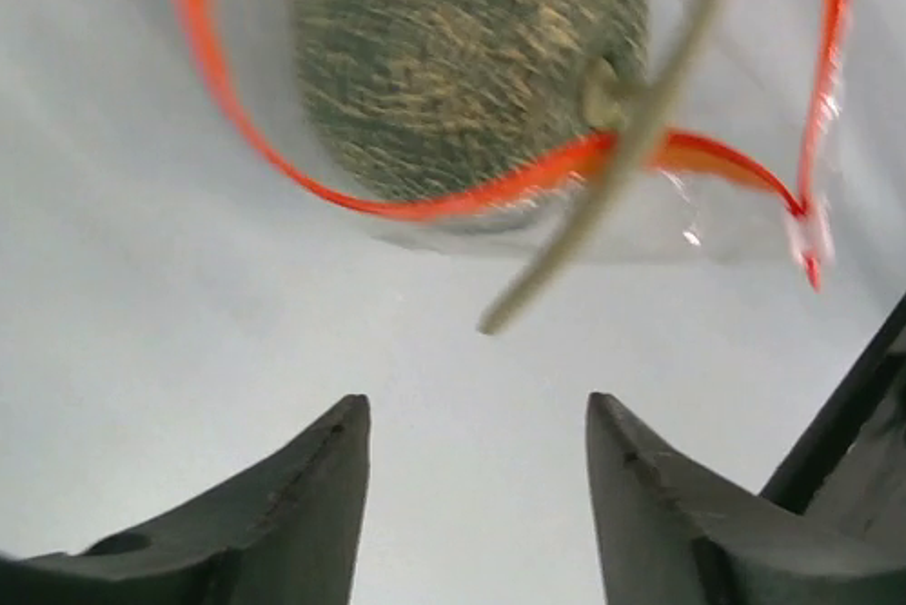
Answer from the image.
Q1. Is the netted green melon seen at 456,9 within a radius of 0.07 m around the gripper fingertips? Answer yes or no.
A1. No

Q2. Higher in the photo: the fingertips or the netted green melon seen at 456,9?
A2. The netted green melon seen at 456,9

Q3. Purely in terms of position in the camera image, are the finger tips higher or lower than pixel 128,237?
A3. Lower

